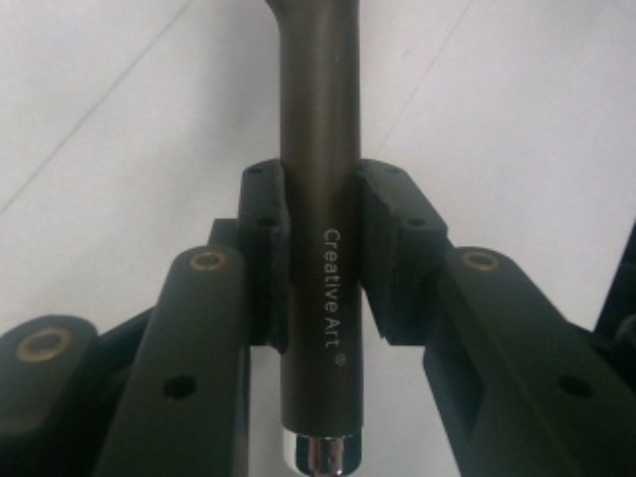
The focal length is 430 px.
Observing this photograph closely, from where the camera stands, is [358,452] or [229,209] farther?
[229,209]

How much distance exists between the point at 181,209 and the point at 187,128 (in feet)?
0.100

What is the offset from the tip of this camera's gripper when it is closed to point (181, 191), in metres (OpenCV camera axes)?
(-0.045, -0.012, 0.039)

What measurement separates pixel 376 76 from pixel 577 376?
0.474ft

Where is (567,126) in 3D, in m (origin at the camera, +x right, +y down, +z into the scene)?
(0.108, -0.049, 0.193)

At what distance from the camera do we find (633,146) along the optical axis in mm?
199

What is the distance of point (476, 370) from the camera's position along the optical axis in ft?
0.229

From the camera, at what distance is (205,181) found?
0.490ft

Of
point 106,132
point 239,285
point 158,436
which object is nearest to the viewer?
point 158,436

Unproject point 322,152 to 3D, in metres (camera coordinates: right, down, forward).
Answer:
(0.001, -0.018, 0.090)

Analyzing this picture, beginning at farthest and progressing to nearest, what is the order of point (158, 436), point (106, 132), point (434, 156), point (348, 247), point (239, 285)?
point (434, 156)
point (106, 132)
point (348, 247)
point (239, 285)
point (158, 436)

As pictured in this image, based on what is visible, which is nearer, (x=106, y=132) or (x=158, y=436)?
(x=158, y=436)

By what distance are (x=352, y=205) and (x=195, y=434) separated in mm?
62

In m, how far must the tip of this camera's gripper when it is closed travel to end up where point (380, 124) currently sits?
0.079

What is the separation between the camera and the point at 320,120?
0.089 meters

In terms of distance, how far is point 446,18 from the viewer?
19.0cm

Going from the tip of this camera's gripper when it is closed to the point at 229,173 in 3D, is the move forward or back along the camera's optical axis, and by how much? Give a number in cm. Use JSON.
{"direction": "forward", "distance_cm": 4.4}

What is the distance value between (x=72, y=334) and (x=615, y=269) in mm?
198

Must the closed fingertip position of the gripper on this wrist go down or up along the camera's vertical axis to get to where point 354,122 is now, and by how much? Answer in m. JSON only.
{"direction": "up", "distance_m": 0.021}

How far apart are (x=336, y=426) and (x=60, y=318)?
0.063 metres

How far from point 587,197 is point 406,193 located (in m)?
0.132

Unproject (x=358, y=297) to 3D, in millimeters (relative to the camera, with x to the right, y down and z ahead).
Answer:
(9, 14, 102)

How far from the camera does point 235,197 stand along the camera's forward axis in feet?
0.495

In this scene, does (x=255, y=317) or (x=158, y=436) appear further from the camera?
(x=255, y=317)

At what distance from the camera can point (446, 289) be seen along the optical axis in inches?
3.09

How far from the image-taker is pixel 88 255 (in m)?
0.135

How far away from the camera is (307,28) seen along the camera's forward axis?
0.088 meters
